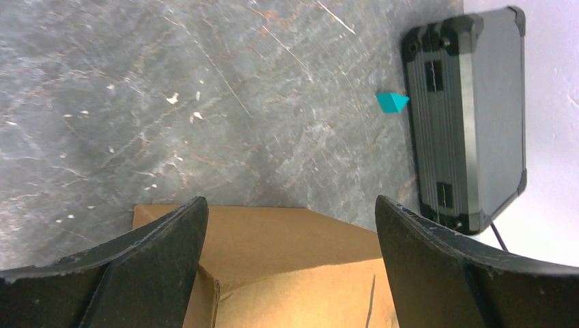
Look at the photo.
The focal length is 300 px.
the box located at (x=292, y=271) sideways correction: 0.1 cm to the right.
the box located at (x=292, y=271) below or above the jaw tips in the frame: Below.
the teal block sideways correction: 14.2 cm to the right.
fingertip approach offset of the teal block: 25.0 cm.
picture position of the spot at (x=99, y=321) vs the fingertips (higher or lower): Lower.
